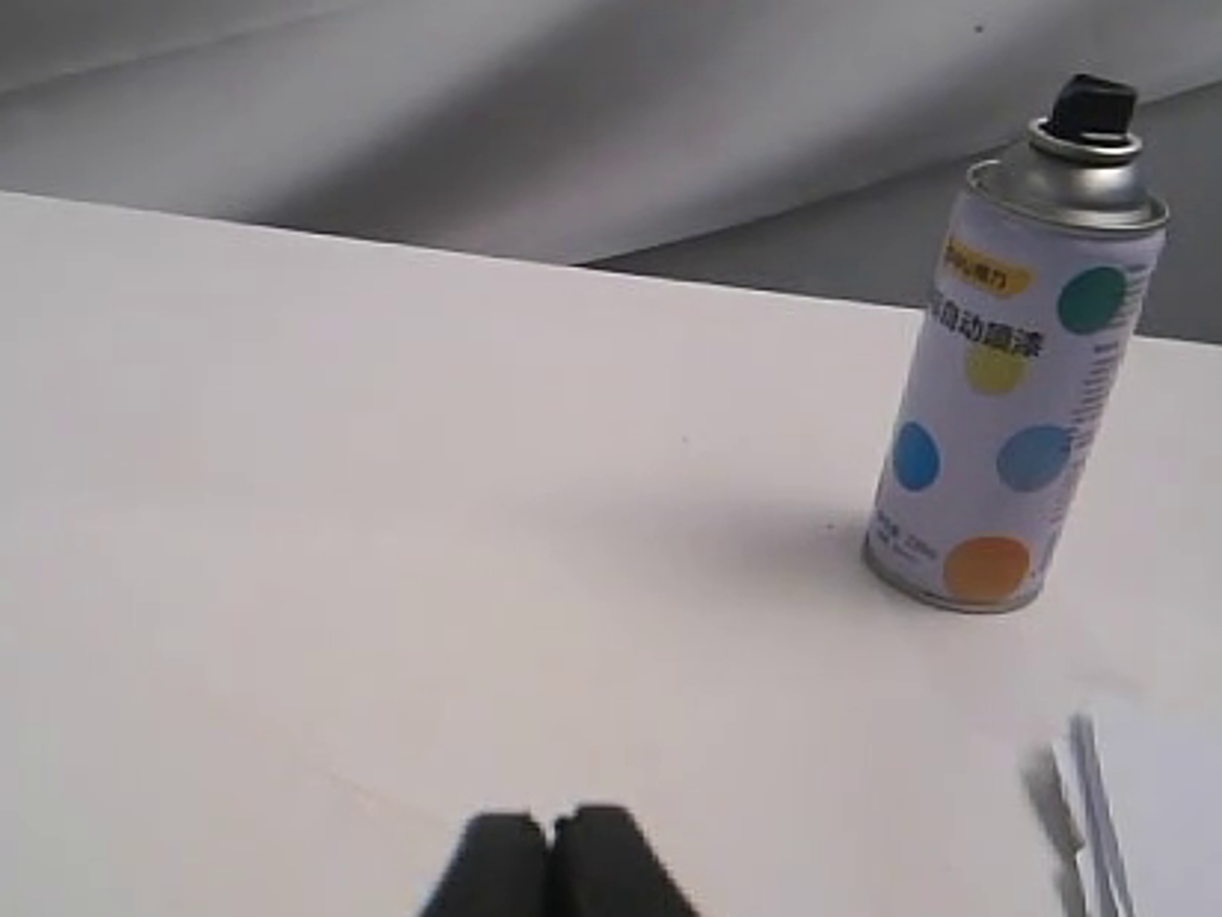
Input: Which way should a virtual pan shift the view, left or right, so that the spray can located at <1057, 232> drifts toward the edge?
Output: Left
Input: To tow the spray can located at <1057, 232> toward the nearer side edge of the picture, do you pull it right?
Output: Yes
